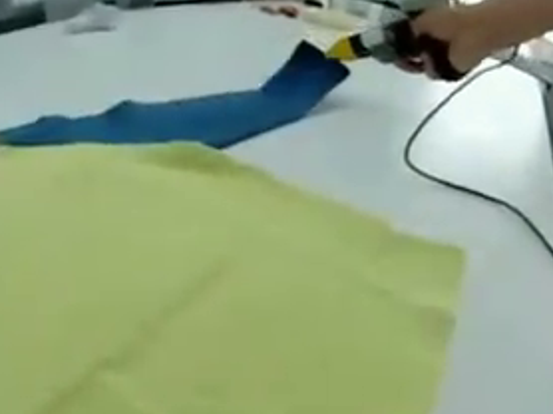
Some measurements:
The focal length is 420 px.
the yellow template at (140, 331) camera distance (inches):
7.8
the spot at (460, 36) range from camera (inches):
16.7
the yellow template at (140, 331) to the spot at (291, 213) straight line (inches):
5.7
the spot at (265, 26) vs the spot at (291, 213) nearer camera:
spot at (291, 213)
line length the spot at (430, 285) to the spot at (341, 74) (inches):
14.1
camera proximity the spot at (184, 98) vs the spot at (530, 291):
spot at (530, 291)
more distant: the spot at (430, 285) or the spot at (341, 74):
spot at (341, 74)
